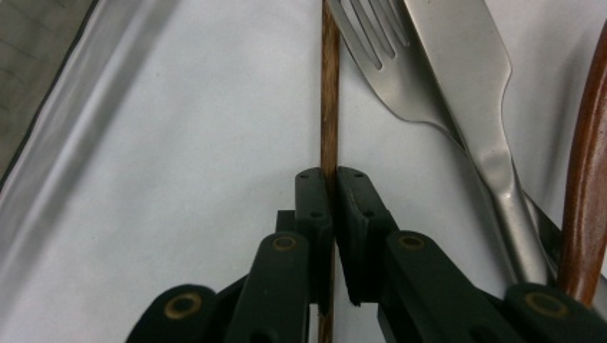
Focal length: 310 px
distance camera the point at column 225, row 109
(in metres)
0.109

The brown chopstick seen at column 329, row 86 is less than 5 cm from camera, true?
nope

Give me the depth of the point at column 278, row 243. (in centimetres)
6.7

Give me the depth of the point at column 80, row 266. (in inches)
4.5

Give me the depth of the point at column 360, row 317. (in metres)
0.108

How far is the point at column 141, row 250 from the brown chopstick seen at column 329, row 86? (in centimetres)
9.0

